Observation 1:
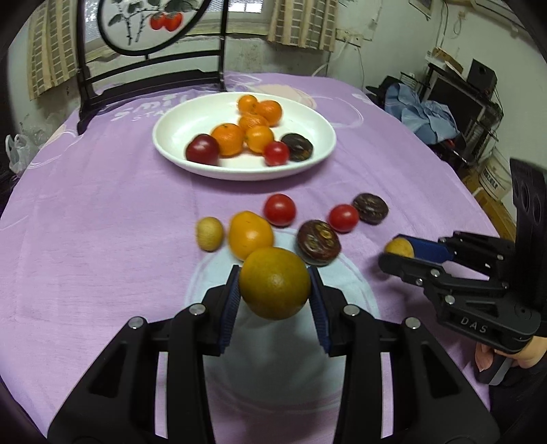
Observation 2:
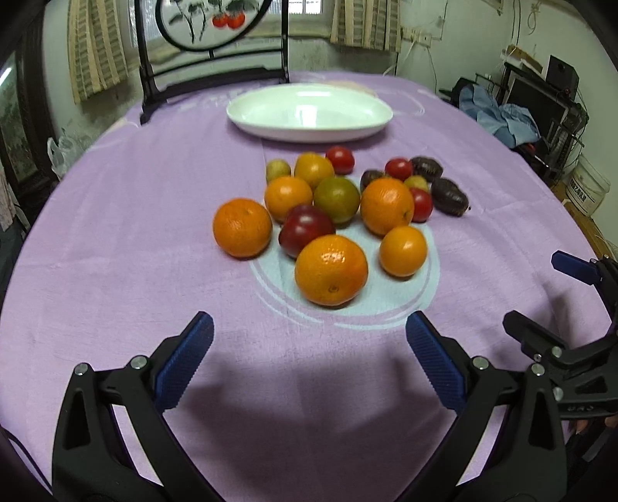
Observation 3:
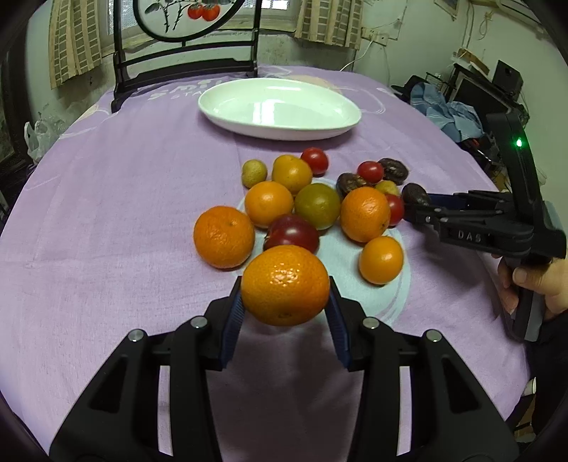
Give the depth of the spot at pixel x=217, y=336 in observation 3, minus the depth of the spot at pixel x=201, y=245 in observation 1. -96 mm
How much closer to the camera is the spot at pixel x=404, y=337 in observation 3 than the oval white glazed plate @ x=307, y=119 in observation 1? 257 mm
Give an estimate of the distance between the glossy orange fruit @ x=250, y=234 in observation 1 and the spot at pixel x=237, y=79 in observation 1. 498 mm
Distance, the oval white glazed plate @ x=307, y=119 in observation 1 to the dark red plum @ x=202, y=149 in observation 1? 204 mm
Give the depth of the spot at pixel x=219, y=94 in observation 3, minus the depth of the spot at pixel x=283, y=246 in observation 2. 158 mm
